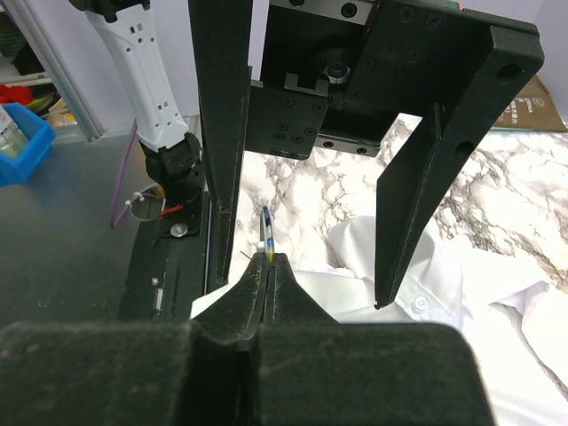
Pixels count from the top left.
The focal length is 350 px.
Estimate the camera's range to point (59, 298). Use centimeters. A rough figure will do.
53 cm

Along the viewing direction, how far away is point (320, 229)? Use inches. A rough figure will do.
23 in

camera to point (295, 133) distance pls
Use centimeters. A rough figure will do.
18 cm

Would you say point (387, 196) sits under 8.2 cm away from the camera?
nope

